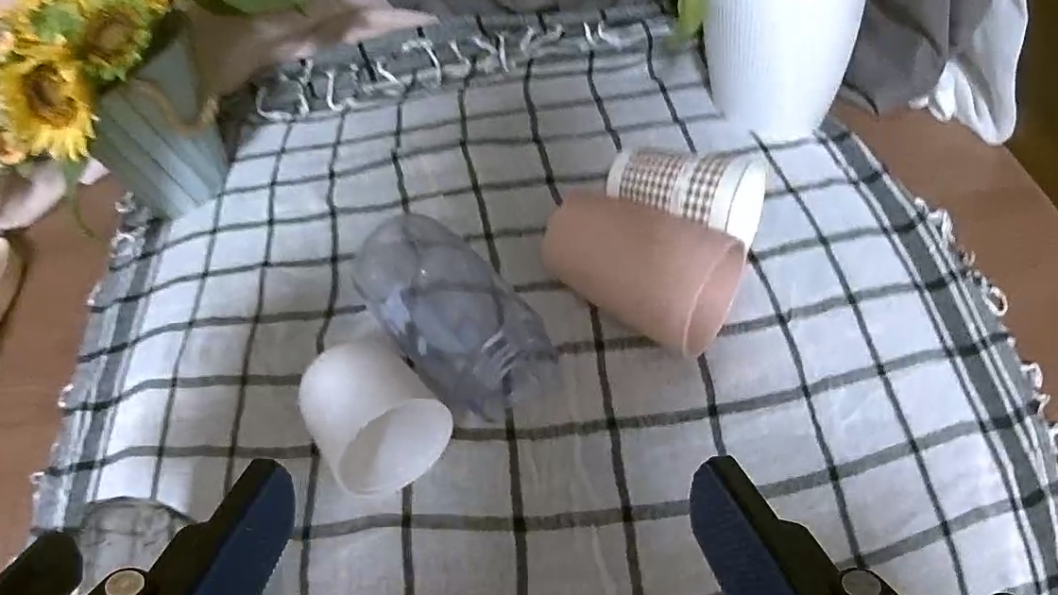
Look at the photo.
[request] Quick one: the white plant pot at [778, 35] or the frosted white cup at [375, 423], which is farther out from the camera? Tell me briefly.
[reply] The farther one is the white plant pot.
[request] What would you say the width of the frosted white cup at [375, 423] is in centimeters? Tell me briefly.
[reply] It's about 8.4 centimeters across.
